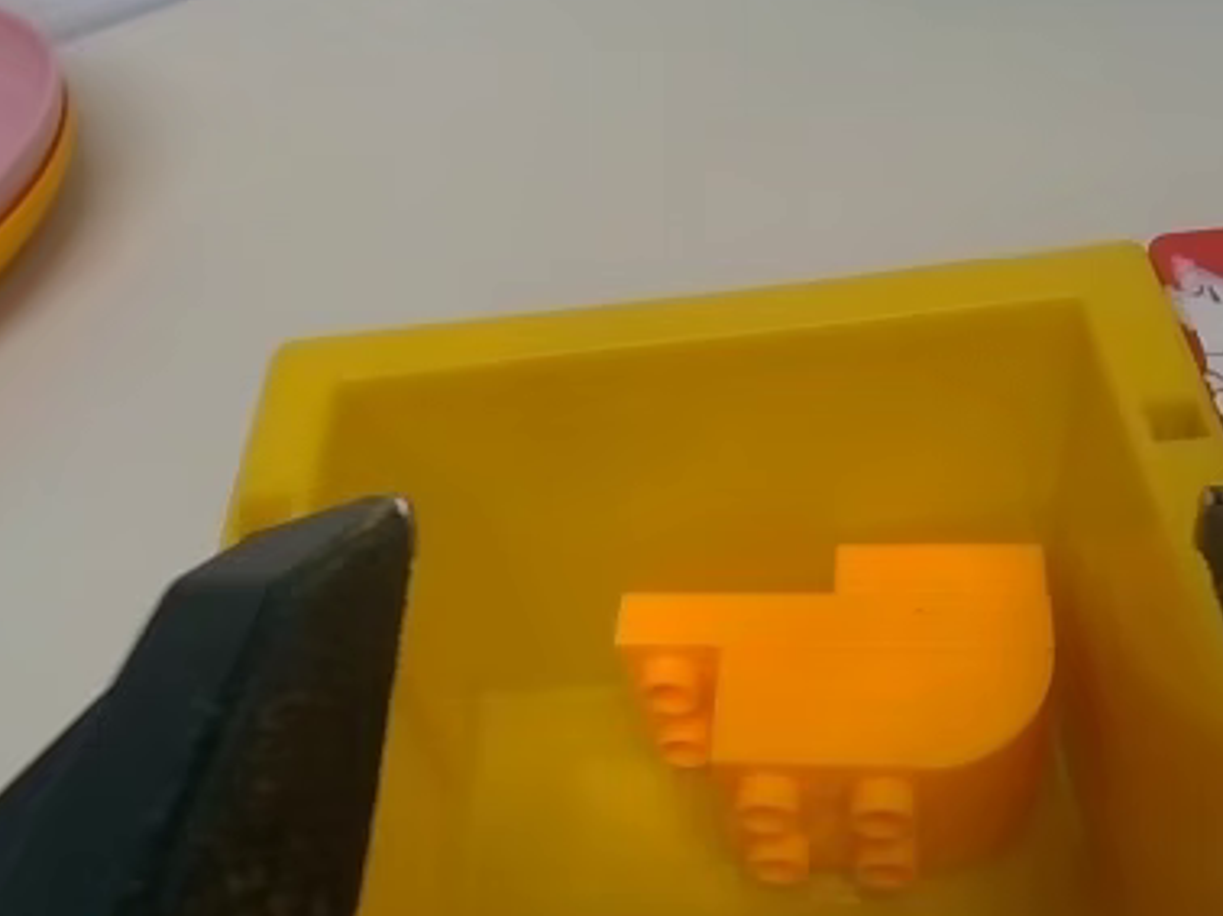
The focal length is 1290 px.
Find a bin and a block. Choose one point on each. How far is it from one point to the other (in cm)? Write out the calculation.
Bin: pixel (671, 367), depth ≈ 19.0 cm
Block: pixel (855, 694), depth ≈ 18.8 cm
Difference across the image ≈ 5.5 cm
Depth difference = 19.0 - 18.8 = 0.2 cm
Distance = √(difference across the image² + depth difference²) = √(5.5² + 0.2²) = 5.5 cm
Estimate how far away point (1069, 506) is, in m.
0.195
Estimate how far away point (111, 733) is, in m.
0.067
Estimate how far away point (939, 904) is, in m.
0.199
